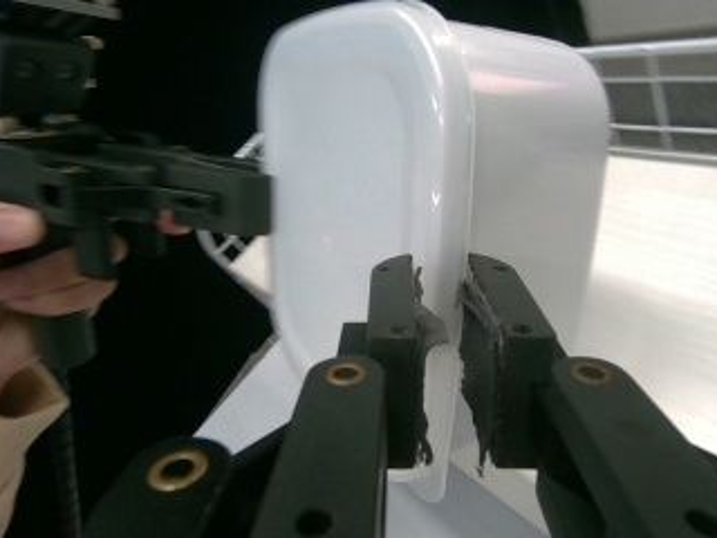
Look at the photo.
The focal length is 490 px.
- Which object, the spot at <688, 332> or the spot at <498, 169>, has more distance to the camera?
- The spot at <688, 332>, by depth.
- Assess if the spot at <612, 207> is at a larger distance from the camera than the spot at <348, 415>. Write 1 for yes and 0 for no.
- 1
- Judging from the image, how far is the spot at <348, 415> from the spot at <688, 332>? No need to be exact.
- I get 0.36 m.
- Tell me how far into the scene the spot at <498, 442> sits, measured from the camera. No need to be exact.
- Around 0.08 m.
